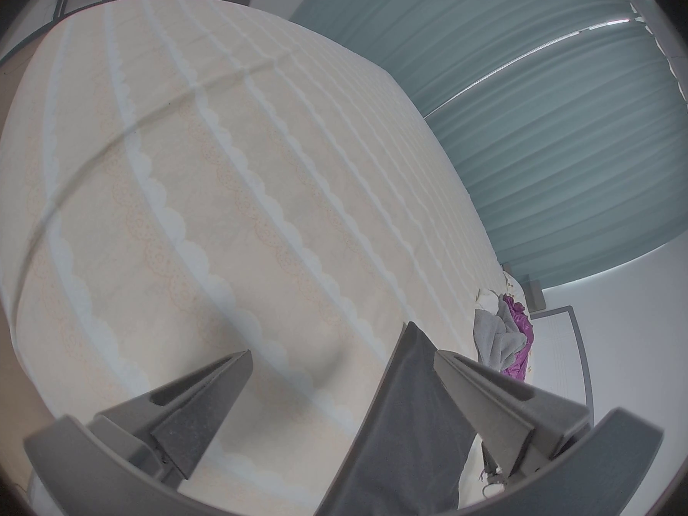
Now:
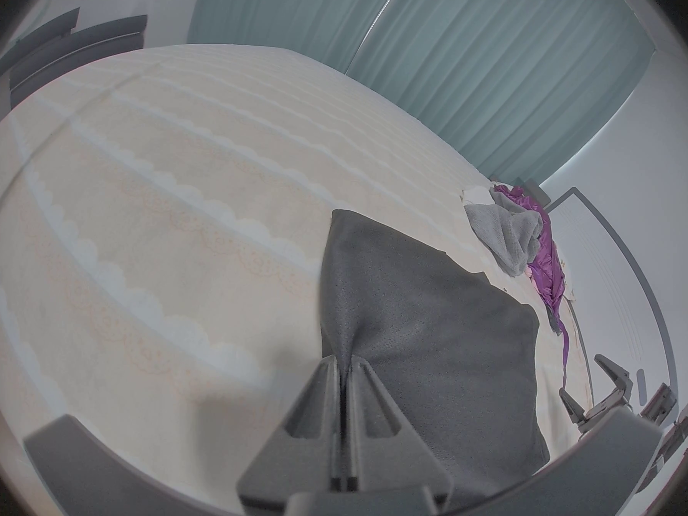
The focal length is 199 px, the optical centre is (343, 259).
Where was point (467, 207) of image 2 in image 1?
[477, 311]
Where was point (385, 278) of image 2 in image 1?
[418, 375]
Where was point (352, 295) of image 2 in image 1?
[403, 385]
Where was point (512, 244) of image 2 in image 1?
[495, 353]
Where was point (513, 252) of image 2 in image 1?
[493, 360]
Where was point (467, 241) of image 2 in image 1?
[465, 343]
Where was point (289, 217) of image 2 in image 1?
[383, 322]
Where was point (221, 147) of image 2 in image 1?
[351, 234]
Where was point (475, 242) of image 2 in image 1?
[470, 344]
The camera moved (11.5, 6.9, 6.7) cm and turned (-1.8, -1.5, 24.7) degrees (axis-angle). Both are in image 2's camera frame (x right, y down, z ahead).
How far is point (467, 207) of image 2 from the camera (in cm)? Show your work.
Match in image 1: (477, 311)
Lens distortion: too large to triangulate
Depth ≈ 35.4 cm
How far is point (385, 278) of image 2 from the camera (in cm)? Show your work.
Match in image 1: (418, 375)
Lens distortion: too large to triangulate
Depth ≈ 14.7 cm
